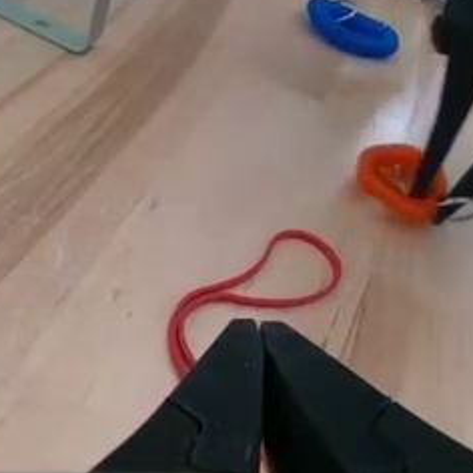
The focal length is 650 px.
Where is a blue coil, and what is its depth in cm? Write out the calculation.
Position in the image: (351, 25)
Endpoints: (307, 5), (394, 55)
Size in pixels = √((394 − 307)² + (55 − 5)²) = 100 px
Physical size ≈ 6.0 cm
Distance from the camera = focal length × physical size / size in pixels = 650 × 6.0 / 100 = 39.0 cm
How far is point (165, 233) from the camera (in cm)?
23.7
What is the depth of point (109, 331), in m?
0.20
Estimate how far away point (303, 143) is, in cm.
30.4
